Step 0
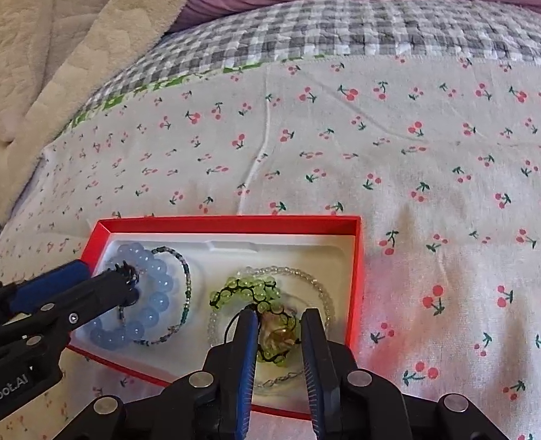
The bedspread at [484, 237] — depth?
I'd estimate 16.0 cm.

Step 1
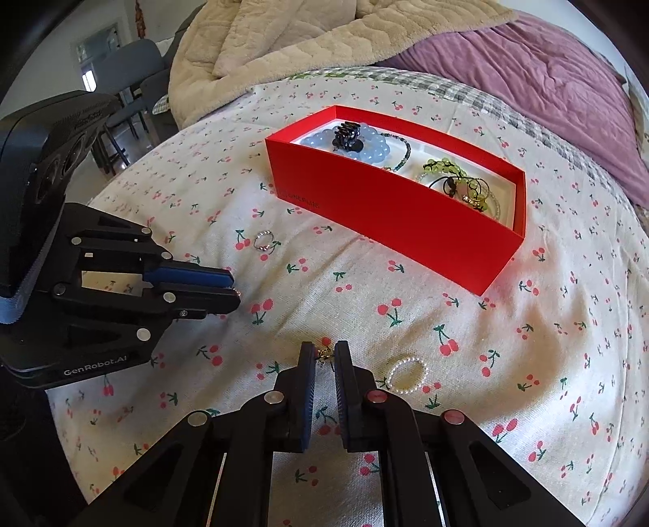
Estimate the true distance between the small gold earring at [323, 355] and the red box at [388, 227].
About 8.7 cm apart.

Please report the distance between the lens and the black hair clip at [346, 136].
It's 16.4 cm away.

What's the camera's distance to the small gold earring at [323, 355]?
I'd estimate 12.8 cm.

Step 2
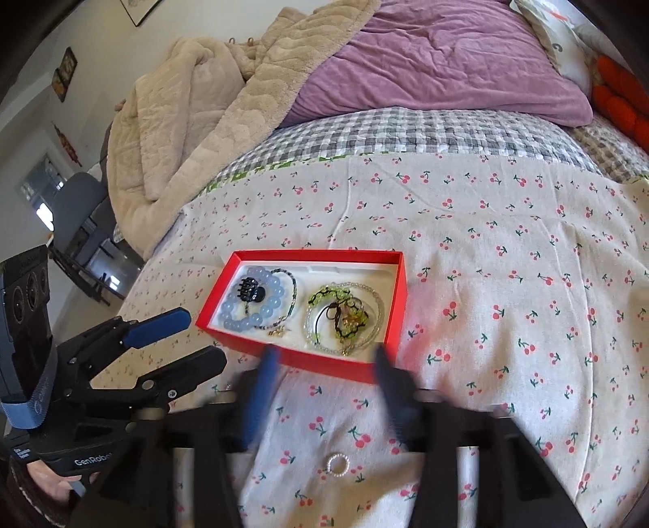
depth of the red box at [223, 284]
24.6 cm, roughly.

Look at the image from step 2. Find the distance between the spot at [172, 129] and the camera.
The depth is 52.1 cm.

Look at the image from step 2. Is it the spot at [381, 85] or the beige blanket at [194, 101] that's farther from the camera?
Looks like the beige blanket at [194, 101].

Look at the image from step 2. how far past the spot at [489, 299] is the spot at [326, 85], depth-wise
Around 25.1 cm, I think.

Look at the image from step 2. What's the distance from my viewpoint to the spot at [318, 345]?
Estimated at 18.9 cm.

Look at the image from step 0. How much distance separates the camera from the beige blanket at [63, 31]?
52.3 cm.

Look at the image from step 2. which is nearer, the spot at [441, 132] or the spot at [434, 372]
The spot at [434, 372], by the look of it.

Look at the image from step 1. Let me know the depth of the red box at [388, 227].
15.0 cm from the camera.

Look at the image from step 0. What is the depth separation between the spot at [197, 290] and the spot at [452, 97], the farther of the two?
About 5.6 cm further away.

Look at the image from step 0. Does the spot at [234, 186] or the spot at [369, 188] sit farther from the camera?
I'd go with the spot at [234, 186].

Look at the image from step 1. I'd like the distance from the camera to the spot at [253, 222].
Close to 18.5 cm.

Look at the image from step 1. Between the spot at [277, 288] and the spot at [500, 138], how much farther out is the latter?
by 7.6 cm

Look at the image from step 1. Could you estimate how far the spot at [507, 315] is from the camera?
It's 12.9 cm away.

